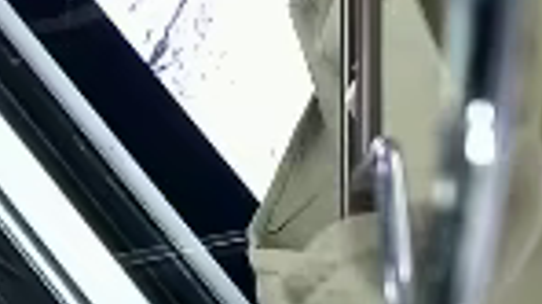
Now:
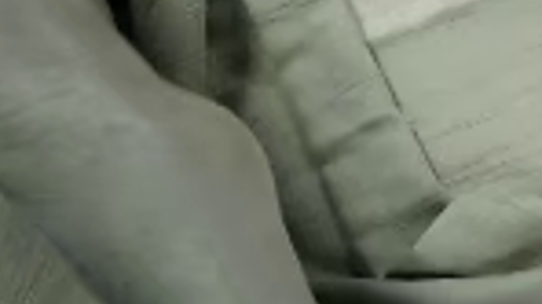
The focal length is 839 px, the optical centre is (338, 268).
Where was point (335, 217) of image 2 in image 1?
out of view
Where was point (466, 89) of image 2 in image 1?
out of view
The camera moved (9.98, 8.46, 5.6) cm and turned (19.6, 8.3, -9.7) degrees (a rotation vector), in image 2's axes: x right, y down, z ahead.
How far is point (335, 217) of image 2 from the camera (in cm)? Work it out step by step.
Same point in image 1: out of view, so can't triangulate
Depth ≈ 32.6 cm
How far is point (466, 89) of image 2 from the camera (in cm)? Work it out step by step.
Same point in image 1: out of view, so can't triangulate
Depth ≈ 33.8 cm
